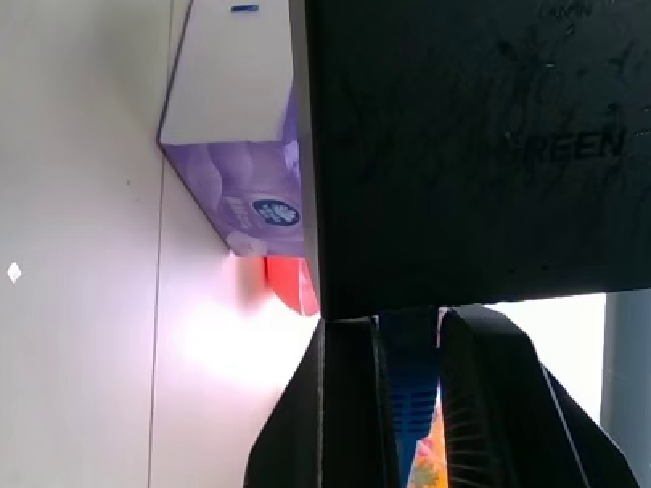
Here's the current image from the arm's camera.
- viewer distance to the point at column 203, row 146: 29.2cm.
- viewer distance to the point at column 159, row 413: 31.6cm.
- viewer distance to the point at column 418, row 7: 7.2cm.
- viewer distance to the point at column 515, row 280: 8.7cm.
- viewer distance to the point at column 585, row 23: 7.8cm.
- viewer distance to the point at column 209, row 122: 29.2cm.
